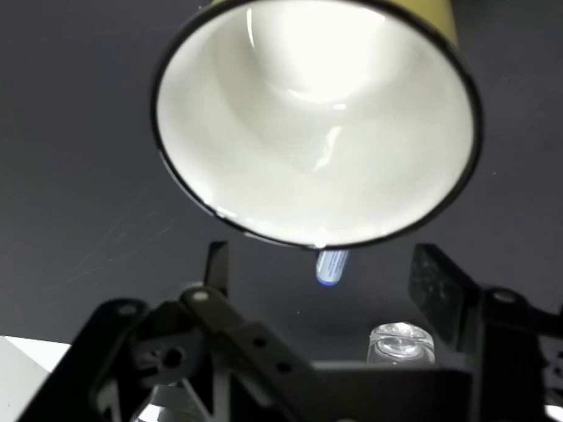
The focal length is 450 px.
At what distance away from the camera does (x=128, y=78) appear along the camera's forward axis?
22.9cm

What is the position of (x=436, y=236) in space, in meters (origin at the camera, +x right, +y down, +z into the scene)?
(0.092, 0.015, 0.280)

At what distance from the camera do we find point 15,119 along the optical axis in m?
0.265

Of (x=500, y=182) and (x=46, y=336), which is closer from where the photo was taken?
(x=500, y=182)

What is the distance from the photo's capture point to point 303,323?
39.0 cm

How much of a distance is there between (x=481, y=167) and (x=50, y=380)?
217 millimetres

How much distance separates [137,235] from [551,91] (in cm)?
26.9

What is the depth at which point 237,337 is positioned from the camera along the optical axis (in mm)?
95

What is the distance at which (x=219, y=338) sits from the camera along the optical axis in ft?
0.313

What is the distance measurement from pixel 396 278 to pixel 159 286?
0.200 metres

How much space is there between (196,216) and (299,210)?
0.501ft

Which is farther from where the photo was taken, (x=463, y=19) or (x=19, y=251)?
(x=19, y=251)

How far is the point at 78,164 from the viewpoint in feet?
0.939

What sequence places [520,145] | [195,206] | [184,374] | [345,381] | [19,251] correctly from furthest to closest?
[19,251] → [195,206] → [520,145] → [184,374] → [345,381]

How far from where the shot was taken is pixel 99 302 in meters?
0.435

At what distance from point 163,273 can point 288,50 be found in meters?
0.240

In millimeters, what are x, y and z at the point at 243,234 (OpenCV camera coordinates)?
(-27, 16, 311)

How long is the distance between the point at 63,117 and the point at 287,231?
0.566 ft

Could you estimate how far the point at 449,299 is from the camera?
0.140 meters

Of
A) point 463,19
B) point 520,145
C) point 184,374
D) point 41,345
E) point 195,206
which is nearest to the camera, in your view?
point 184,374

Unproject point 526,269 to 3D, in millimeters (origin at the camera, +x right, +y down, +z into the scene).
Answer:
(147, 36, 288)

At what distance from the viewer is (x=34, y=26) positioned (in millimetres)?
214

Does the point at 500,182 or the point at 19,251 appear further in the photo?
the point at 19,251
